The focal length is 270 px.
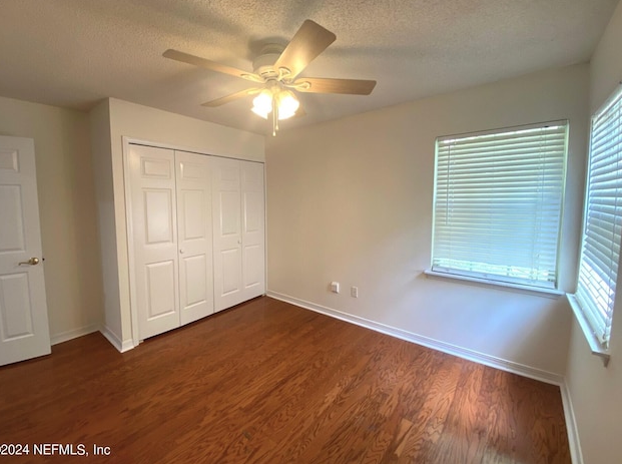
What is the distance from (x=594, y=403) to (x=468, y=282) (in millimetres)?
1154

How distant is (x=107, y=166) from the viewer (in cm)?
255

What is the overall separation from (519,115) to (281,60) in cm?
188

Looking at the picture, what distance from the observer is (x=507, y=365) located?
2276 mm

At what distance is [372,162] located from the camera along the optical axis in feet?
9.48

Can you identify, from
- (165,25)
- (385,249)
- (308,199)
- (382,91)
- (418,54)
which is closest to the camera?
(165,25)

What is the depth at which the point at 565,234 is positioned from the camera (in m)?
1.98

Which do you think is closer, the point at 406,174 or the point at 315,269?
the point at 406,174

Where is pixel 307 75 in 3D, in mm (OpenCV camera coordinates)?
(-22, -1145, 2012)

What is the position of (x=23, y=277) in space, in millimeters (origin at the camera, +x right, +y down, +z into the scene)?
(-2530, 397, 2403)

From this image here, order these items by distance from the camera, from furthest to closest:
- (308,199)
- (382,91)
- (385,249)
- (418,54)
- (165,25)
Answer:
(308,199), (385,249), (382,91), (418,54), (165,25)

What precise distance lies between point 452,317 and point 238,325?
2227mm

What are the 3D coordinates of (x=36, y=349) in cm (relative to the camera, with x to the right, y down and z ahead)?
(-248, 106, 247)

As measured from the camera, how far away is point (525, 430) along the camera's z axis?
1704 mm

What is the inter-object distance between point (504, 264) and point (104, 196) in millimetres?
3668

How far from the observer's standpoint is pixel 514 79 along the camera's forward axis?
2.10m

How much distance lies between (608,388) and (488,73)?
203 cm

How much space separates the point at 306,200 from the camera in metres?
3.50

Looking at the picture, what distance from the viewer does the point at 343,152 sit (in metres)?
3.10

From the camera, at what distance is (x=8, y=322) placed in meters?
2.35

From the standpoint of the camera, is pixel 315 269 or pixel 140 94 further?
pixel 315 269

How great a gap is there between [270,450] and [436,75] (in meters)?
2.73
